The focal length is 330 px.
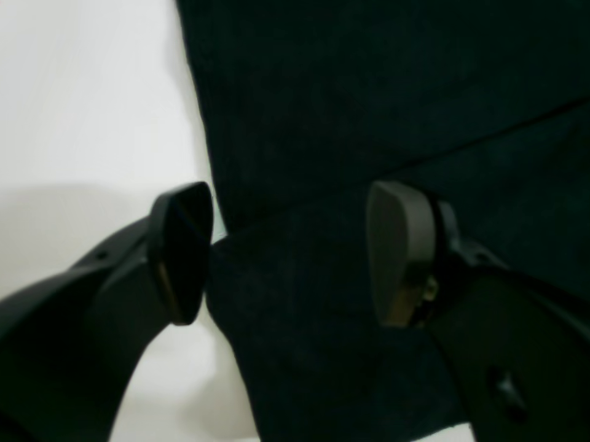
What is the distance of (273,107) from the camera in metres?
0.16

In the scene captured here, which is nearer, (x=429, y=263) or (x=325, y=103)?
(x=429, y=263)

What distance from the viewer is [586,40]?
0.15m

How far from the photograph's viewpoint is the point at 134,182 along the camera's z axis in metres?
0.17

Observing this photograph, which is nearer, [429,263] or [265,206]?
[429,263]

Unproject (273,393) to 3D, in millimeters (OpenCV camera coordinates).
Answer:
(-12, 96, 185)

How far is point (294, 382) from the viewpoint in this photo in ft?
0.60

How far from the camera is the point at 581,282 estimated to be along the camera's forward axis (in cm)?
15.6

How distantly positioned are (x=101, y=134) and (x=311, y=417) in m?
0.19

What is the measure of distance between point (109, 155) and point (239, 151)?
6.8 centimetres

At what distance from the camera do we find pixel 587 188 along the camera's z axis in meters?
0.17

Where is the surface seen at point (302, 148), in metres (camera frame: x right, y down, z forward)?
(0.003, -0.035, 0.163)

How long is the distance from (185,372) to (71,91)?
0.16m

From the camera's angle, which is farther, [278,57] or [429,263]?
[278,57]

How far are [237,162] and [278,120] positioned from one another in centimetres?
2.8

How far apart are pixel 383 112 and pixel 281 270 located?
0.09 metres

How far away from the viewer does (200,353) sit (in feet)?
0.61

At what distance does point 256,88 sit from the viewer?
158 mm

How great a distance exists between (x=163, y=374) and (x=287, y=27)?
19.4cm

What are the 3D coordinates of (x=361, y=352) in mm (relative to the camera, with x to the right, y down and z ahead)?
(35, 70, 177)

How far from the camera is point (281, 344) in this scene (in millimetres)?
180
